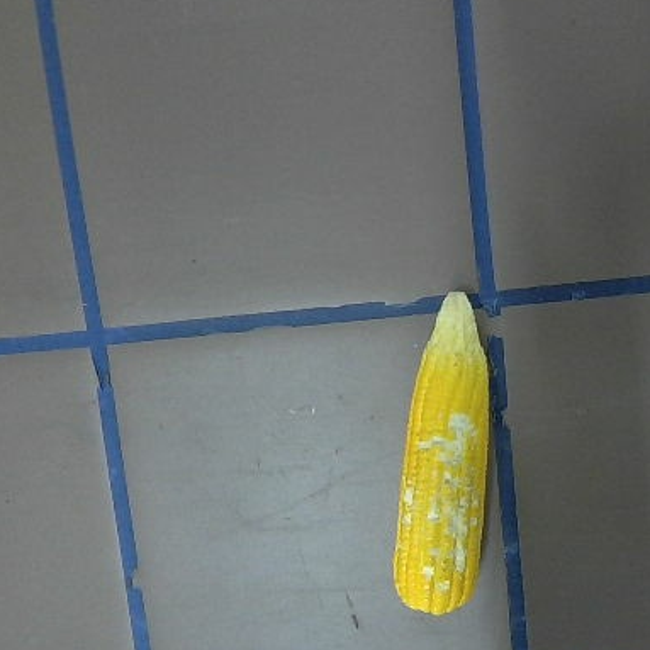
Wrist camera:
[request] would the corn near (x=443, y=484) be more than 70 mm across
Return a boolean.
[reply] False
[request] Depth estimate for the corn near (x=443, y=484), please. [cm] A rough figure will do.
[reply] 44 cm.
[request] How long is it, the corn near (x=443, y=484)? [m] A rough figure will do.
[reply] 0.19 m.
